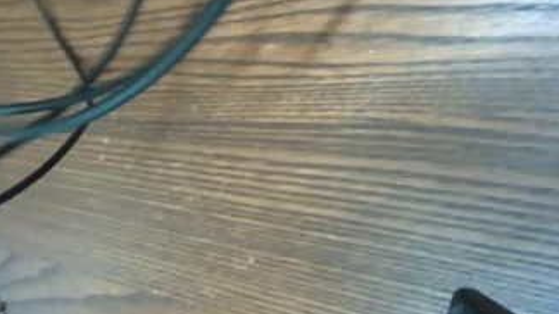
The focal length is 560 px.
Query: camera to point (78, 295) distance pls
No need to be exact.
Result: 0.32 metres
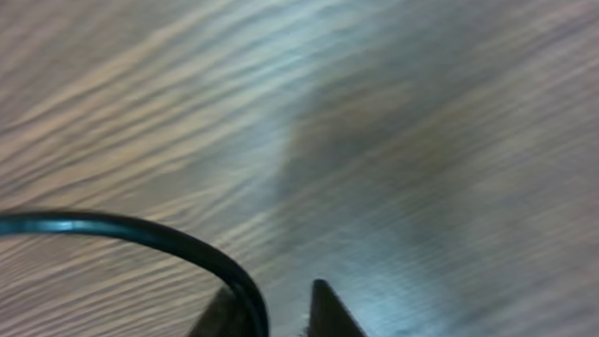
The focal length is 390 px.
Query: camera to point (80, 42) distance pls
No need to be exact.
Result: 0.16 metres
